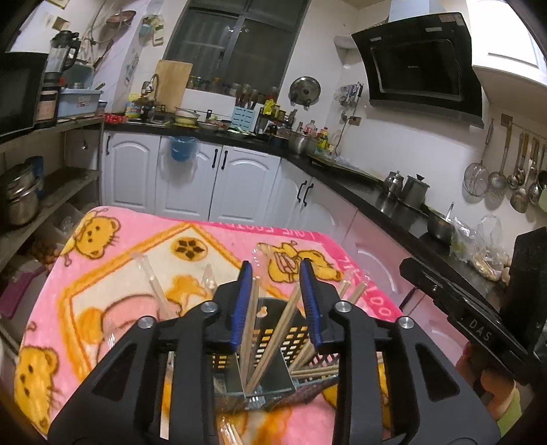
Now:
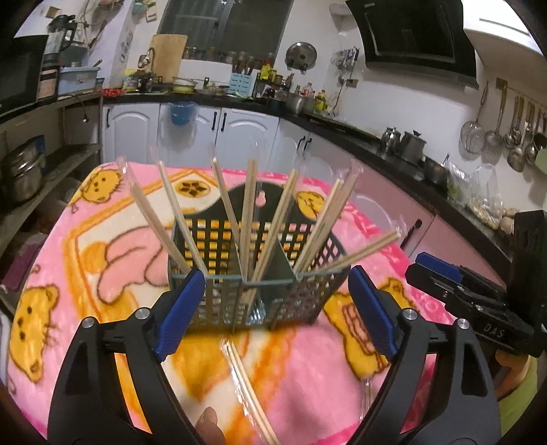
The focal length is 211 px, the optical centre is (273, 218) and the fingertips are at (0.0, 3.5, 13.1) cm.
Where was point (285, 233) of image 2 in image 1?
[286, 336]
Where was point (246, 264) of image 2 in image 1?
[246, 368]
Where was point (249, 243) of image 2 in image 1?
[249, 349]
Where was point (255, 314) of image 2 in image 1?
[253, 397]
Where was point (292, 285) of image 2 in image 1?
[290, 391]
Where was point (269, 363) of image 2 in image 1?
[266, 440]
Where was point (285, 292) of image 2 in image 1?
[283, 394]
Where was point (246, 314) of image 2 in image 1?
[245, 399]
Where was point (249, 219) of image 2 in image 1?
[250, 331]
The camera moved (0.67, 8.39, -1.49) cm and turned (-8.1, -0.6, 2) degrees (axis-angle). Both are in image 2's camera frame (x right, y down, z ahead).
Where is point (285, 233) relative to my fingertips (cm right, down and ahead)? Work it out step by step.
Match in image 1: (286, 336)
Lens distortion: too large to triangulate
Estimated depth ≈ 24.8 cm
Right of the camera = (x − centre x) × depth ÷ focal length = (285 − 273) × 24.8 ÷ 211 = 1.4 cm
Down from the camera = (y − centre y) × depth ÷ focal length = (233 − 218) × 24.8 ÷ 211 = 1.8 cm
From the fingertips = (right, down, depth) − fingertips = (1.4, 1.8, 24.8) − (0.0, 3.5, 13.1) = (1.4, -1.7, 11.7) cm
Between the fingers? no
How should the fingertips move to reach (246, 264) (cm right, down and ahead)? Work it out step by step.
Match in image 1: (246, 368)
Lens distortion: too large to triangulate
Estimated depth ≈ 21.8 cm
Right of the camera = (x − centre x) × depth ÷ focal length = (246 − 273) × 21.8 ÷ 211 = -2.8 cm
Down from the camera = (y − centre y) × depth ÷ focal length = (264 − 218) × 21.8 ÷ 211 = 4.8 cm
From the fingertips = (right, down, depth) − fingertips = (-2.8, 4.8, 21.8) − (0.0, 3.5, 13.1) = (-2.8, 1.3, 8.7) cm
Between the fingers? no
